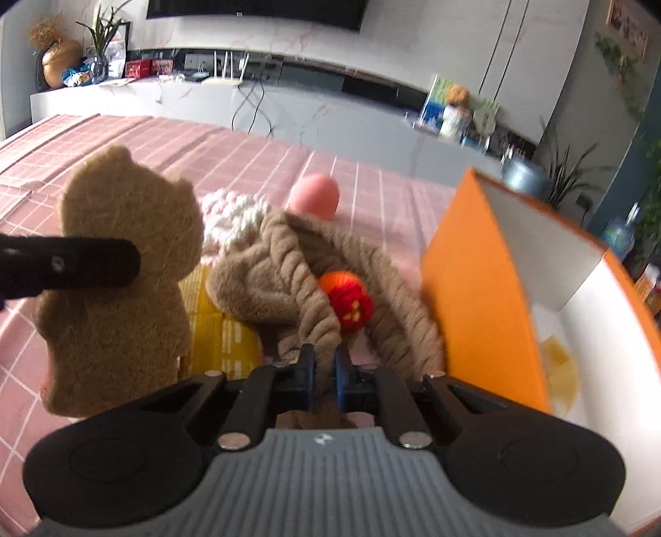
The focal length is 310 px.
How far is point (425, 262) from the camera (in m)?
0.30
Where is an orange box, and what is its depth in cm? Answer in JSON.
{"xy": [471, 289], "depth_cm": 17.1}
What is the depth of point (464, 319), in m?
0.17
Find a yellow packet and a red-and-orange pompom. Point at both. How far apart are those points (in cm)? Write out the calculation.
Yellow packet: at (219, 326), depth ~ 16.7 cm
Red-and-orange pompom: at (349, 300), depth ~ 20.0 cm
Difference in the image plane ~ 7.7 cm
Depth difference = 20.0 - 16.7 = 3.3 cm
Distance = sqrt(difference in the image plane**2 + depth difference**2) = sqrt(7.7**2 + 3.3**2) = 8.4 cm
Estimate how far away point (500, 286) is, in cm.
13.7
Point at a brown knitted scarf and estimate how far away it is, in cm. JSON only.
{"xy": [289, 269], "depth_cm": 19.6}
